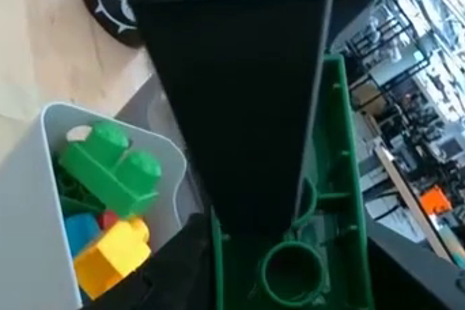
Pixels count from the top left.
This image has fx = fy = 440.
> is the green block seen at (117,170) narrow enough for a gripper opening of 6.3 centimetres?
Yes.
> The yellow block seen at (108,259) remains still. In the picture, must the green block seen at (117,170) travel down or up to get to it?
Down.
